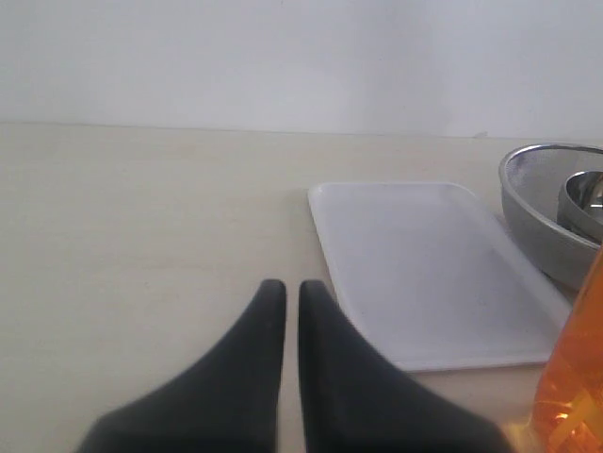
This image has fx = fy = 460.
(1) Identify whichever of the spot at pixel (253,151) and the spot at pixel (562,131) lies farther from the camera. Answer in a sentence.
Solution: The spot at pixel (562,131) is the more distant one.
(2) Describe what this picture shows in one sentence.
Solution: A pale wooden-looking tabletop against a white wall holds a white rectangular tray, with metal bowls and a translucent orange object at the right edge and dark gripper fingers at the bottom.
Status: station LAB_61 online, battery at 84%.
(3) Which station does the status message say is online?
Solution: The station online is LAB_61.
(4) What distance separates the steel bowl at (537,216) from the camera in inches? Answer in a sentence.
Solution: The steel bowl at (537,216) sits about 14.9 inches away.
(5) The spot at pixel (431,339) is how far from the camera in inches? Tell me briefly.
Solution: Around 13.8 inches.
(6) hey which is further back, the spot at pixel (377,395) or the tray at (425,264)
Answer in a sentence.
Solution: The tray at (425,264) is farther.
